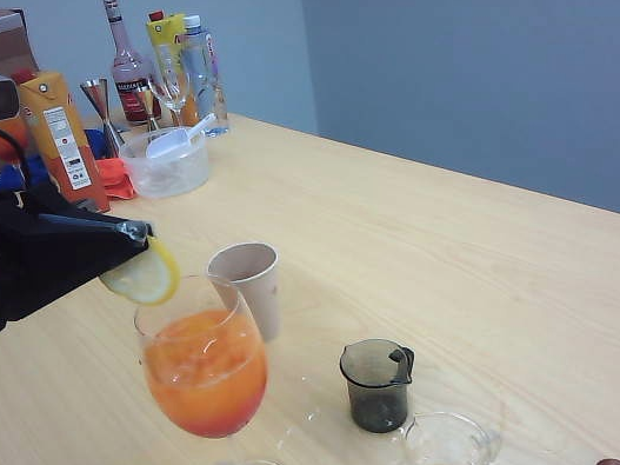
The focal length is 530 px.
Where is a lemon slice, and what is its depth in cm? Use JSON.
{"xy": [146, 279], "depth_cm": 30.9}
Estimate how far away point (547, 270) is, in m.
0.614
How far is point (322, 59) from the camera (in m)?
2.399
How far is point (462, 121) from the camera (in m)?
1.874
